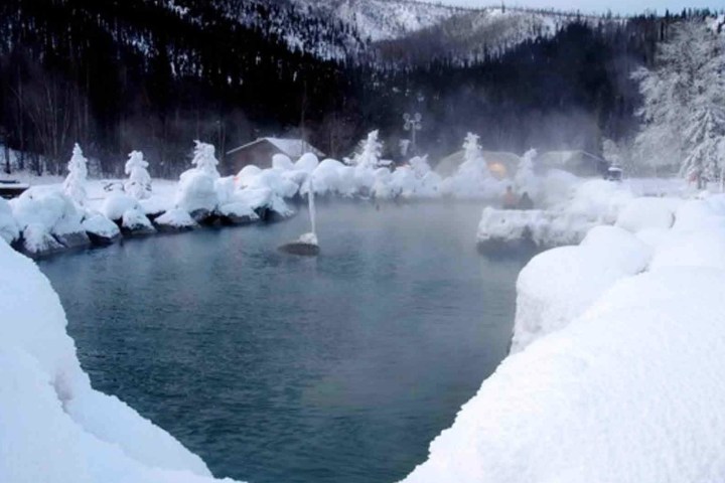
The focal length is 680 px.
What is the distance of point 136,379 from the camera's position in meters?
11.1

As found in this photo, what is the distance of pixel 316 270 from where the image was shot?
20328mm

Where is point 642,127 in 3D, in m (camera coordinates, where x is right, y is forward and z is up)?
(17.16, 41.41, 6.99)

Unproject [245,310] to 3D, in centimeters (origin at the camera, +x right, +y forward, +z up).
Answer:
(-269, 1552, -158)

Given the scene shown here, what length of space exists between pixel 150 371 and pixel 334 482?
4772 mm

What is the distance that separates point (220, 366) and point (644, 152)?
34483mm

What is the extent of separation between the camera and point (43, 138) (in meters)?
49.1

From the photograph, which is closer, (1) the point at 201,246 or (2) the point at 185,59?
(1) the point at 201,246

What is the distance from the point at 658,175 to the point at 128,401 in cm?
4961

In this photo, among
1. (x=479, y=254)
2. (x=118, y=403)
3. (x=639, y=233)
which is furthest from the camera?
(x=479, y=254)

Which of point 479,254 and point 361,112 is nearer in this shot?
point 479,254

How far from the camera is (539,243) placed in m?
23.3

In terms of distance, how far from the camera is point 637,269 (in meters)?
9.13

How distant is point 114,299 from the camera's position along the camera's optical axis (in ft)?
53.8

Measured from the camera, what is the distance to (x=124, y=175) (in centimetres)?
5016

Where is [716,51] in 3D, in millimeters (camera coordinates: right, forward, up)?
(17635, 33719, 9457)

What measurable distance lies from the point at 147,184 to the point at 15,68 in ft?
89.2

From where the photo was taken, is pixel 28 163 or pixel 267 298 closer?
pixel 267 298

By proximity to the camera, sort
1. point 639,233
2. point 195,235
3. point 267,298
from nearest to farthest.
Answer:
point 639,233 < point 267,298 < point 195,235

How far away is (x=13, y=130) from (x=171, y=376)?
158ft

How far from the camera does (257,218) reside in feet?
108

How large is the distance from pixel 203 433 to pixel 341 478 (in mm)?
2226

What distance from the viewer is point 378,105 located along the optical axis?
78188 millimetres
